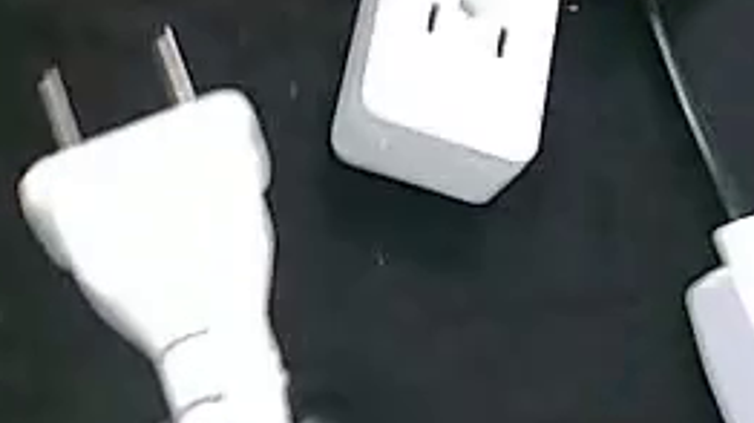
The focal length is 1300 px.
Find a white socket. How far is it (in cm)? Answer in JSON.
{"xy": [450, 30], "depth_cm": 19.9}
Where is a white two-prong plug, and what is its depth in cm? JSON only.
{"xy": [159, 223], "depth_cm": 12.2}
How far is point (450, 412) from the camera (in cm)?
20.6
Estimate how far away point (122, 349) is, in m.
0.192
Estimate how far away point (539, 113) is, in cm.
20.2
